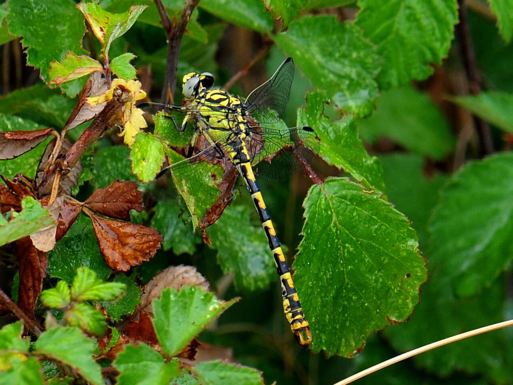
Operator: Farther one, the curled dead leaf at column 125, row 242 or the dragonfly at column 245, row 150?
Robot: In terms of distance to the camera, between the curled dead leaf at column 125, row 242 and the dragonfly at column 245, row 150 the larger belongs to the dragonfly.
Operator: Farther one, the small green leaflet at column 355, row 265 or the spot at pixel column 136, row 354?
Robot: In terms of distance to the camera, between the small green leaflet at column 355, row 265 and the spot at pixel column 136, row 354 the larger belongs to the small green leaflet at column 355, row 265.
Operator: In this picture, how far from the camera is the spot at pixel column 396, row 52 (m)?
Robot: Seen from the camera, the spot at pixel column 396, row 52 lies at a depth of 0.187 metres.
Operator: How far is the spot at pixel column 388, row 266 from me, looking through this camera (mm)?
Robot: The spot at pixel column 388, row 266 has a depth from the camera of 158 millimetres.
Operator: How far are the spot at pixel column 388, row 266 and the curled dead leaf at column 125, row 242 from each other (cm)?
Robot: The straight-line distance between the spot at pixel column 388, row 266 and the curled dead leaf at column 125, row 242 is 4.7 centimetres.
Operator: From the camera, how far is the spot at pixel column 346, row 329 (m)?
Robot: The distance from the camera to the spot at pixel column 346, row 329 is 0.158 metres.
